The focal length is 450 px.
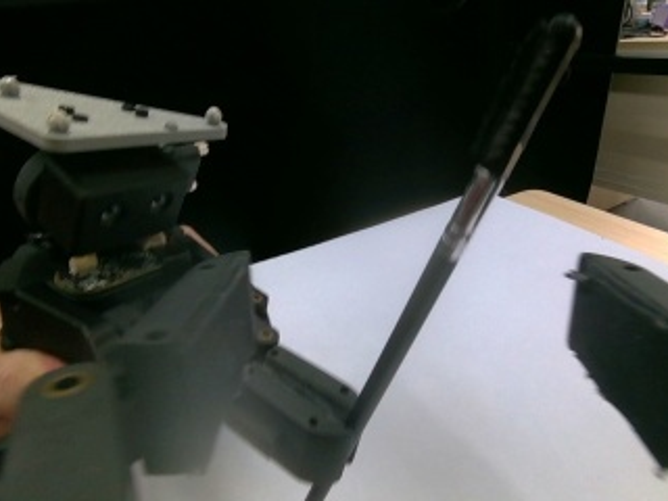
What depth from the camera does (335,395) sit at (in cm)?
14.3

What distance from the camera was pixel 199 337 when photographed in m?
0.077

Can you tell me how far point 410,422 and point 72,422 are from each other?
256 millimetres

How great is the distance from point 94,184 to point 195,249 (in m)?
0.056

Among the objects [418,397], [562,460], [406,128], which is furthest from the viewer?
[406,128]

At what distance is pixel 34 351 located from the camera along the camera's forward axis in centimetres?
15.3

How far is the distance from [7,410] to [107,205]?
7.3cm

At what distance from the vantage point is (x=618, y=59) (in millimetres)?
1046

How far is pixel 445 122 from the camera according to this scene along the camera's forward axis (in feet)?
3.894

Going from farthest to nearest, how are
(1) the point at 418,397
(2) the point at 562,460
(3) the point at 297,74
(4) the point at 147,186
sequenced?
(3) the point at 297,74 → (1) the point at 418,397 → (2) the point at 562,460 → (4) the point at 147,186

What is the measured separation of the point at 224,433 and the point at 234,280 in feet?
0.802

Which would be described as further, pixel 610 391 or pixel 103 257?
pixel 103 257

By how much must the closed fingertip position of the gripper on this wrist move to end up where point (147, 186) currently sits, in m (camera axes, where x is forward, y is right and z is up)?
(0.045, -0.080, 0.030)

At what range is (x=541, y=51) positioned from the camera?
0.079 meters

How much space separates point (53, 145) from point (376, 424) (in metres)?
0.237

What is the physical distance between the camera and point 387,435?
0.280 metres

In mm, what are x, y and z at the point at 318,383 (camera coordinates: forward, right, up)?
(148, -5, -43)

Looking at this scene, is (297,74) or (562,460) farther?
(297,74)

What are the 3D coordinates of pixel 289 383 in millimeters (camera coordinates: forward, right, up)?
(147, -14, -43)

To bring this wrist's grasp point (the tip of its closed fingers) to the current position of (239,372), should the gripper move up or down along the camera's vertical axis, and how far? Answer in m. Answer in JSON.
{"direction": "down", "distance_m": 0.018}

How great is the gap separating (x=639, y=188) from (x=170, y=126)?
1690 mm

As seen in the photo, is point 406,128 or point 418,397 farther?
point 406,128

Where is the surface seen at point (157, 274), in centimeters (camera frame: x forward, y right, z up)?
(17.3, -6.5, -0.9)

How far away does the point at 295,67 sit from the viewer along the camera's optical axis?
987mm

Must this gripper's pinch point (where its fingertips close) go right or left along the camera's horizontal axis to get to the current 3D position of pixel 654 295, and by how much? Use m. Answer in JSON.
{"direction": "right", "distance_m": 0.038}

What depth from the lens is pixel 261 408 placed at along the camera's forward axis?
136mm

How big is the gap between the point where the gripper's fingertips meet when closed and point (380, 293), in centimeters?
31.4
